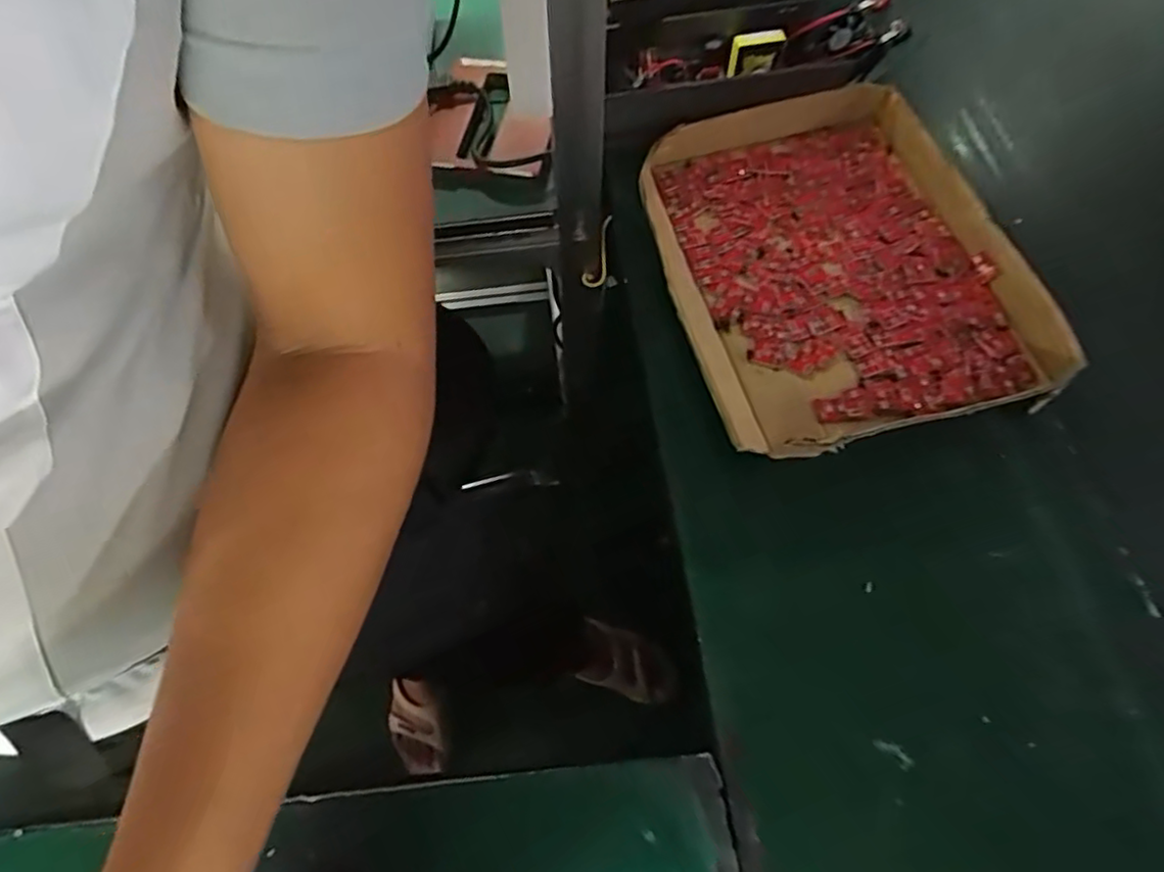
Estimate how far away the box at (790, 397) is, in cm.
54.1
